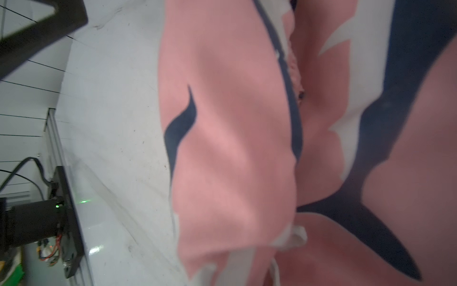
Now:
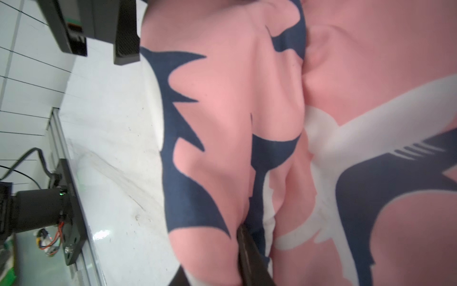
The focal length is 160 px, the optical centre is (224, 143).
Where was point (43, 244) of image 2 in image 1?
[44, 254]
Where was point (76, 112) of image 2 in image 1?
[71, 118]
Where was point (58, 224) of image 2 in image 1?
[56, 236]
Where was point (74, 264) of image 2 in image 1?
[73, 277]
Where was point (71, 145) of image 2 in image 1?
[67, 153]
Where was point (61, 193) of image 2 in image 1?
[57, 205]
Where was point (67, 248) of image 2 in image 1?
[65, 263]
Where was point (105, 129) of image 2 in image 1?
[98, 144]
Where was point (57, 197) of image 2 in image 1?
[53, 210]
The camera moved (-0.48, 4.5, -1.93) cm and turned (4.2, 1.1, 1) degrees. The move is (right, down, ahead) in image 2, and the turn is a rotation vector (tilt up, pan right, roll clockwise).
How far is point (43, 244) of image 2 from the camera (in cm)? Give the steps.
In image 1: (44, 254)
Lens distortion: small, but non-square pixels can throw off triangulation
Depth ≈ 29.9 cm
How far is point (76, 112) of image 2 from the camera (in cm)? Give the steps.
In image 1: (71, 118)
Lens distortion: small
Corrected for the turn = (71, 118) rotated by (-4.2, -1.1, -1) degrees = (66, 132)
Parallax in y = 132 - 112 = 20 px
Pixels from centre = 132 - 143 = -11 px
Depth = (focal length * move down - pixels from centre * move ahead) / parallax = (160 * 4.5 - (-11) * (-1.93)) / 20 = (720 - 21.23) / 20 = 698.77 / 20 = 34.9 cm
